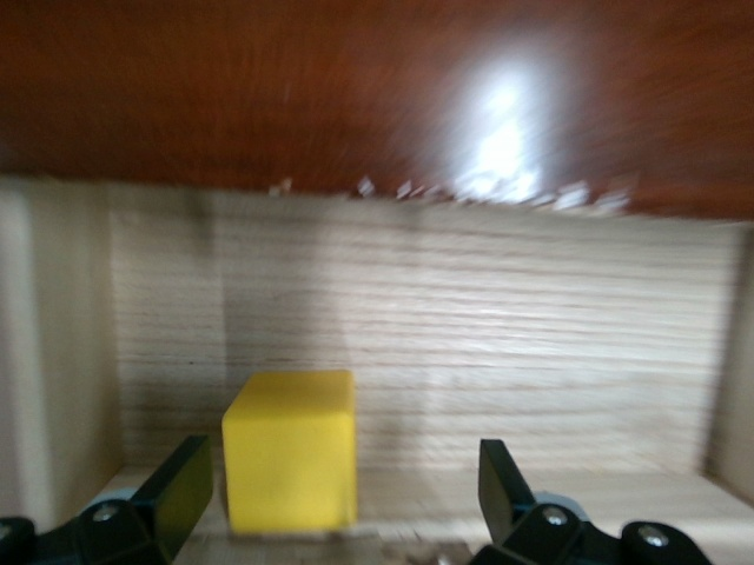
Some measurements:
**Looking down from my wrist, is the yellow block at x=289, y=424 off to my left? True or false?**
True

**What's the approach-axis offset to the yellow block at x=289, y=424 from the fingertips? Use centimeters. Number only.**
0.7

